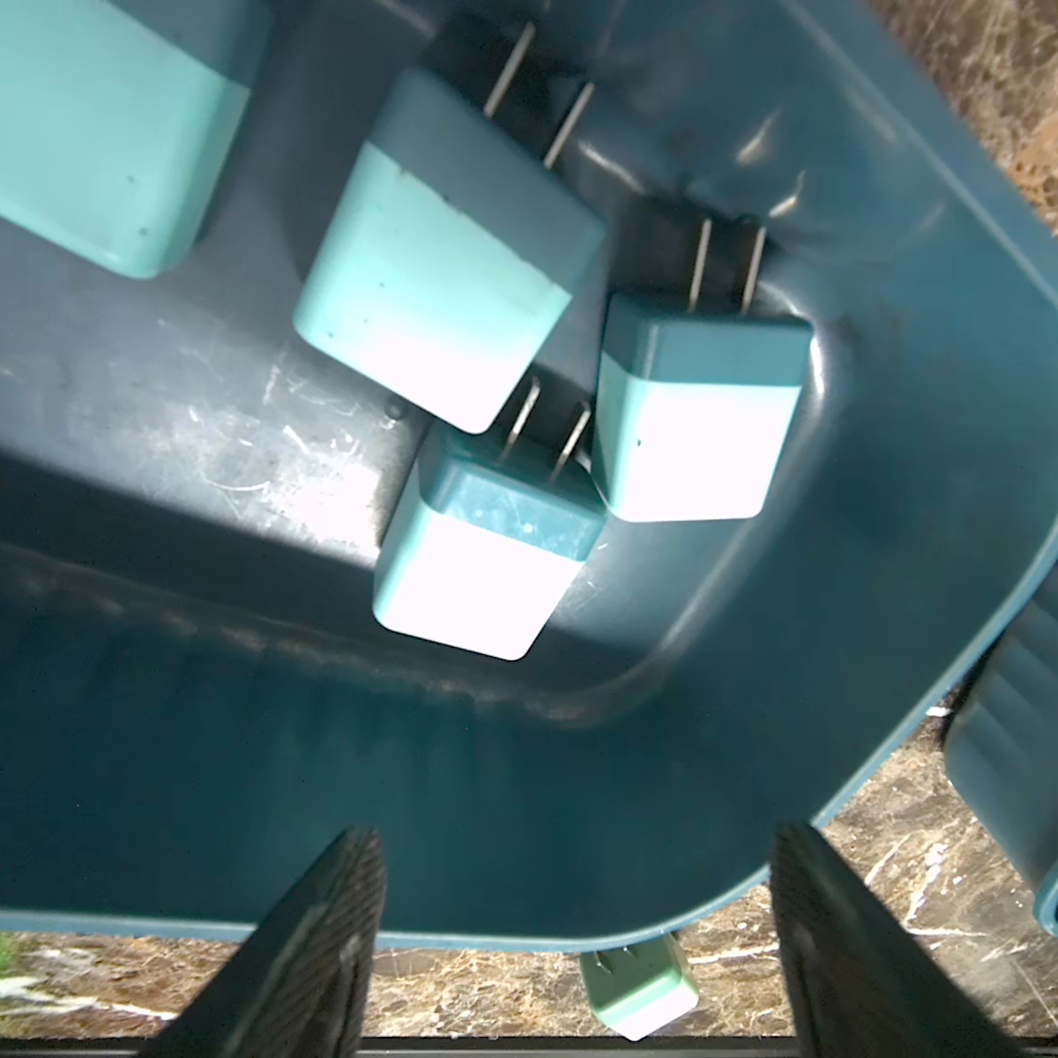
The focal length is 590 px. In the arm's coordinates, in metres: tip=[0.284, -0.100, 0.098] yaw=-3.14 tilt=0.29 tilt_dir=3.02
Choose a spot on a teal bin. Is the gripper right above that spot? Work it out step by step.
Teal bin: pixel (85, 696)
Spot straight below the gripper: (507, 632)
Gap right in the picture ~ -0.088 m
Gap up in the picture ~ 0.000 m
Picture right, in the arm's axes = (cos(yaw), sin(yaw)) = (cos(-3.14), sin(-3.14)) = (-1.000, -0.002)
Picture up, in the arm's axes = (-sin(yaw), cos(yaw)) = (0.002, -1.000)
Move = gap right * picture right + gap up * picture up = -0.088 * (-1.000, -0.002) + 0.000 * (0.002, -1.000) = (0.088, 0.000) m
Target = tip + move = (0.284, -0.100) + (0.088, 0.000) = (0.372, -0.100) m
Length of the move = sqrt(0.088**2 + 0.000**2) = 0.088 m
Lined up (within 0.02 m)? 0.088 >= 0.02, so no
